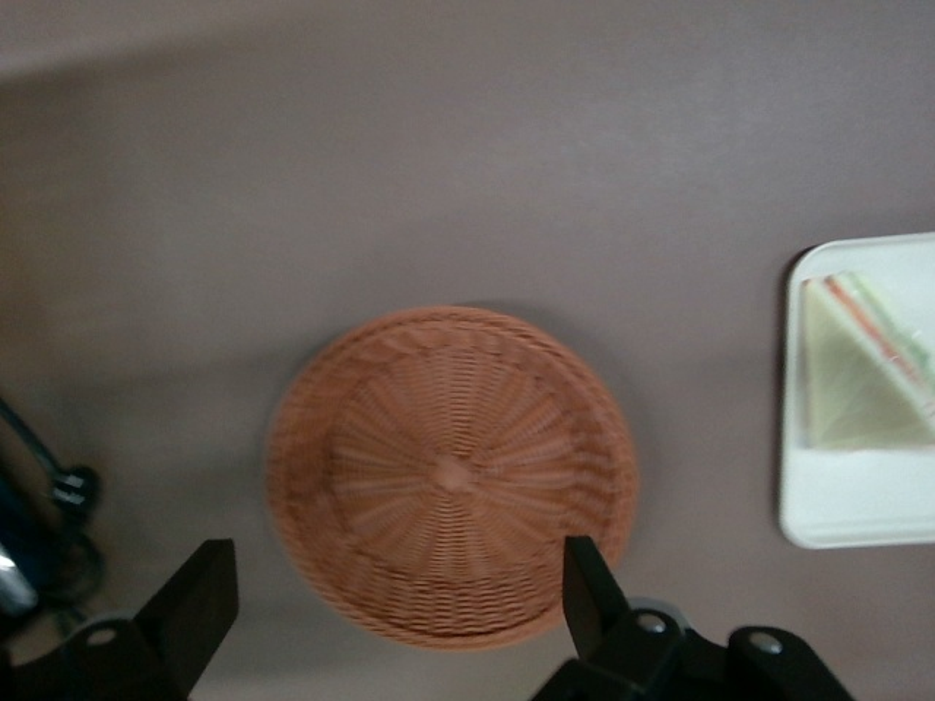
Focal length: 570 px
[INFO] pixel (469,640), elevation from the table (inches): 2
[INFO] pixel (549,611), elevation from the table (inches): 2
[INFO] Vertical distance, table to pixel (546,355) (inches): 2
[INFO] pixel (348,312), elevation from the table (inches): 0
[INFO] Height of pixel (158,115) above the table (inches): 0
